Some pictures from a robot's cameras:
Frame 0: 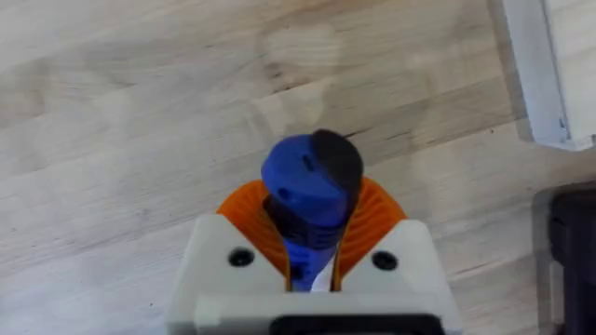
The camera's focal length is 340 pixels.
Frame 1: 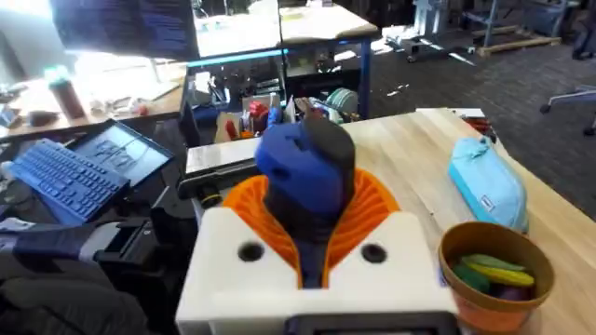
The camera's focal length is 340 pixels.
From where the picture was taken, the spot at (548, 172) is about seventy-nine inches away.
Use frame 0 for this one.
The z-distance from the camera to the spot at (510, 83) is thirteen inches.
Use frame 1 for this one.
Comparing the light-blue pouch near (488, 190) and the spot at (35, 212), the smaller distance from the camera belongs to the light-blue pouch near (488, 190).
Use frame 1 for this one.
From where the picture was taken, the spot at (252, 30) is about ninety-seven inches away.
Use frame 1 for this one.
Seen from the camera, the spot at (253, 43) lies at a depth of eighty-five inches.
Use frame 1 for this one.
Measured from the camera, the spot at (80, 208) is thirty-one inches away.
